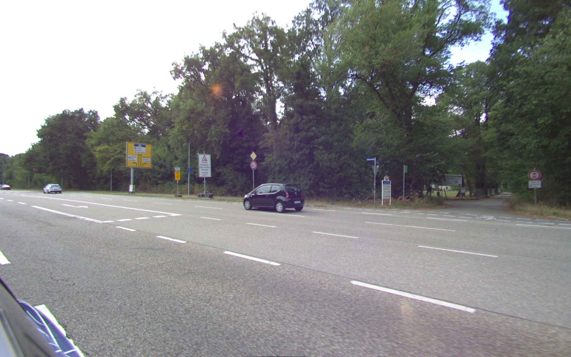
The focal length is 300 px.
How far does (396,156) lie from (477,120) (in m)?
45.1

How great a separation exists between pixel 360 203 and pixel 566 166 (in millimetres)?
12389

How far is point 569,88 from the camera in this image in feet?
44.4

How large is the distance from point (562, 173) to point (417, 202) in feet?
27.2

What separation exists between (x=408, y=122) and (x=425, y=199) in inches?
258

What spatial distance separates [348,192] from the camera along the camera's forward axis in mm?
24389

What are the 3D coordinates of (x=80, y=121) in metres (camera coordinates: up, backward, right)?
(12.80, -69.82, -47.29)

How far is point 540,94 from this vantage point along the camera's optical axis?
51.6 ft

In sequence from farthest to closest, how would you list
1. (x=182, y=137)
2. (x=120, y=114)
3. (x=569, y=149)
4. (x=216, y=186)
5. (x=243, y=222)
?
1. (x=120, y=114)
2. (x=182, y=137)
3. (x=216, y=186)
4. (x=569, y=149)
5. (x=243, y=222)

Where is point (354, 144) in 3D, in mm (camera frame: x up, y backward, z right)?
(2937, -27133, 6725)

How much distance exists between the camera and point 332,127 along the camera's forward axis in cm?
2416

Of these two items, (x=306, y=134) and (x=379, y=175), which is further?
(x=379, y=175)

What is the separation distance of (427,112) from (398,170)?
15.7ft

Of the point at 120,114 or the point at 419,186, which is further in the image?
the point at 120,114

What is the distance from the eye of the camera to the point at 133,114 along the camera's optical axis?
5454 centimetres

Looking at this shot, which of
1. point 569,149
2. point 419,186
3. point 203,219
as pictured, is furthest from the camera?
point 419,186

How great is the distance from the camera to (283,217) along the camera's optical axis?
13.2 m

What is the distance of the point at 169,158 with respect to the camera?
141 feet

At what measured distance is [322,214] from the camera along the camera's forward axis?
45.1 feet

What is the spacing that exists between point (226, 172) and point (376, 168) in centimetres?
1707

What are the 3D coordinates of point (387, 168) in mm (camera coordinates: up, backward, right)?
(653, -23141, 8260)

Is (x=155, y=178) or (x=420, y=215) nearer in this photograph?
(x=420, y=215)

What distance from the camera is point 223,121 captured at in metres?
30.9
